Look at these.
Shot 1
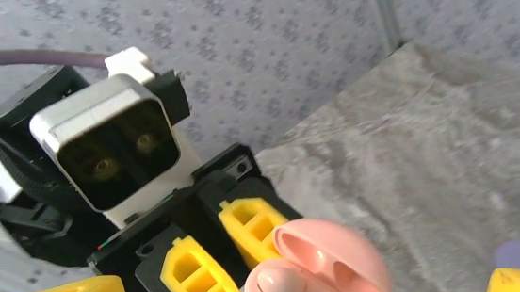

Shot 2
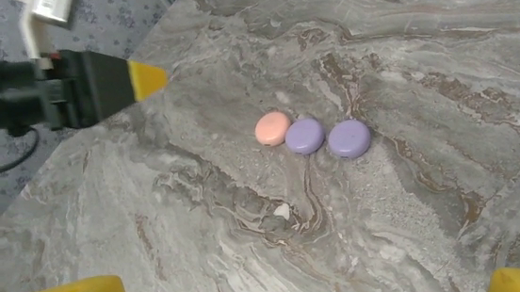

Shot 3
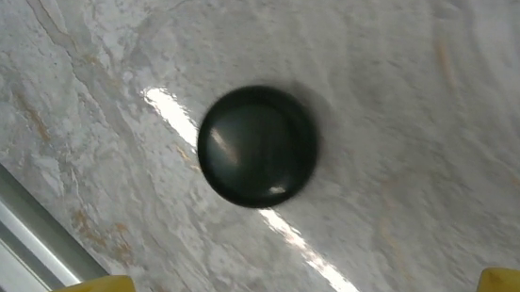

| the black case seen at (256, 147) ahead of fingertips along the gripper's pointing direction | 6.1 cm |
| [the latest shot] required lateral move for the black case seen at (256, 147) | Left |
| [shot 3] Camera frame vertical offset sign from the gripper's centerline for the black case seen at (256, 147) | Up |
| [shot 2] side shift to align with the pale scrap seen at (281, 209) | Left 2.5 cm |
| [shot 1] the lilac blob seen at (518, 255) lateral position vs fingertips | Right 24.3 cm |
